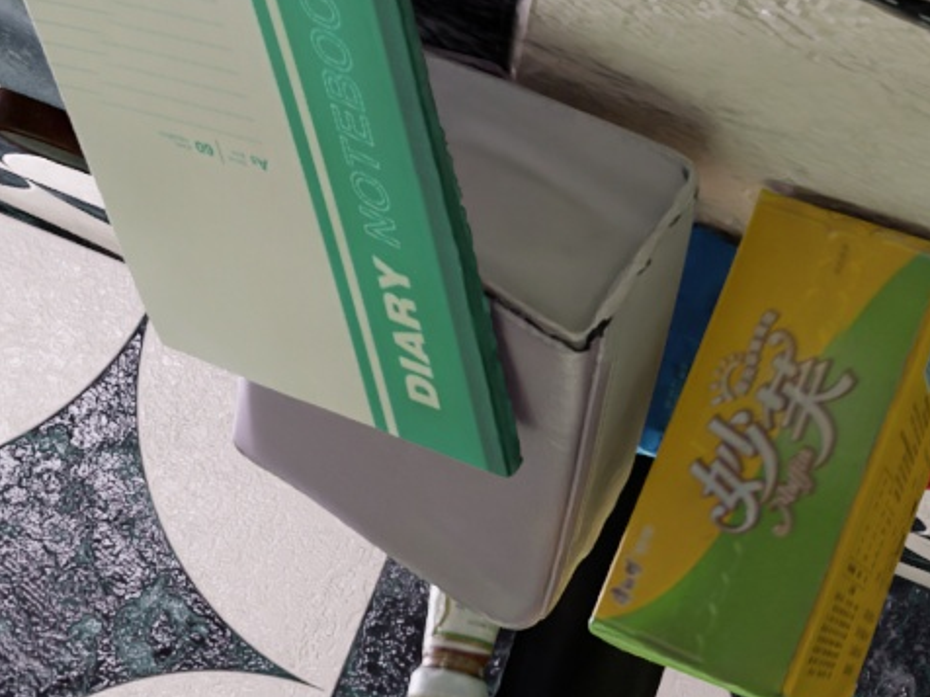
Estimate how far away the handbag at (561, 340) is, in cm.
61.6
